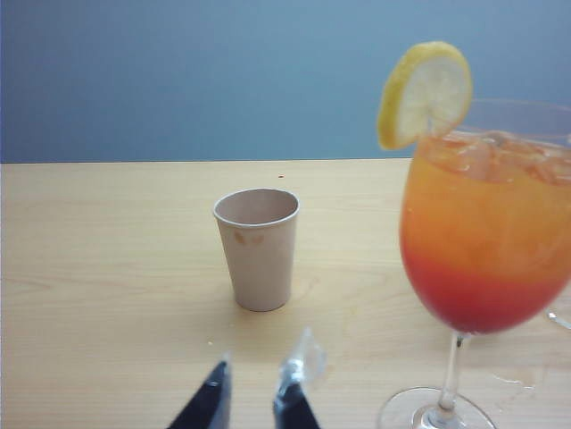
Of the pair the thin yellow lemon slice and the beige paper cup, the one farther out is the beige paper cup.
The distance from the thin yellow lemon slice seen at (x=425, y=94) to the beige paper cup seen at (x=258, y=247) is 19.2cm.
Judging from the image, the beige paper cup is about 11.1cm long.
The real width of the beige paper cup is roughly 6.0cm.
